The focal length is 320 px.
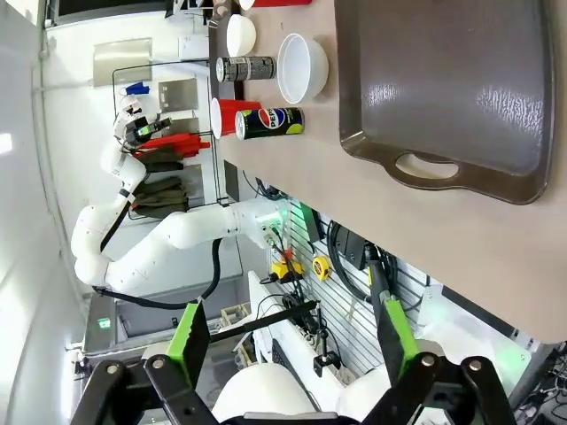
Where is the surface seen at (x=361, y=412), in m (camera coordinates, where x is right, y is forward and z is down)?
(0.098, 0.346, 0.244)

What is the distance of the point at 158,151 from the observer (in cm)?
402.1

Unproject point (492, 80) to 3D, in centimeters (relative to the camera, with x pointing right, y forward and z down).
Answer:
(18.6, 22.4, -12.4)

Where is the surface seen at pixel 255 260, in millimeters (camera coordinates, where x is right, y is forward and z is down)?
(-368, 4094, 535)

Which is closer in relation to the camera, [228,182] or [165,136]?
[165,136]

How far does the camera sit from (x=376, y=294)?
0.616 metres

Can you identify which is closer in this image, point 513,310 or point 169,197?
point 513,310

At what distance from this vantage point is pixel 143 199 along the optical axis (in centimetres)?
422.3

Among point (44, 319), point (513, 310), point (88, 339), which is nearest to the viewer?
point (513, 310)

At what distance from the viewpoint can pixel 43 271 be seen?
9.540ft

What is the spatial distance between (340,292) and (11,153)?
3488 millimetres

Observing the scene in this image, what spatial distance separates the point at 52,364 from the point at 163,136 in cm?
313.0

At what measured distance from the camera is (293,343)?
3.477 ft

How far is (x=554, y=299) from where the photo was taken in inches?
7.98

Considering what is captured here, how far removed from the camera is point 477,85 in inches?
9.49

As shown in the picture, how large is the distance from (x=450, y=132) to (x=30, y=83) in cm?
441.7

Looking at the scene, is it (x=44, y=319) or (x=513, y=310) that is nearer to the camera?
(x=513, y=310)

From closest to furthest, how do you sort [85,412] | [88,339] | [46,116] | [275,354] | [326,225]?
[85,412] → [326,225] → [275,354] → [46,116] → [88,339]

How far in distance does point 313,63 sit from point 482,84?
0.250m

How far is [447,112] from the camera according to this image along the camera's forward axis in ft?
0.925

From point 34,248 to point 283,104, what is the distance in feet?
11.642

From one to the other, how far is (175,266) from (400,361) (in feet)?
16.303

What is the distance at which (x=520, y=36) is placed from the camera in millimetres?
182
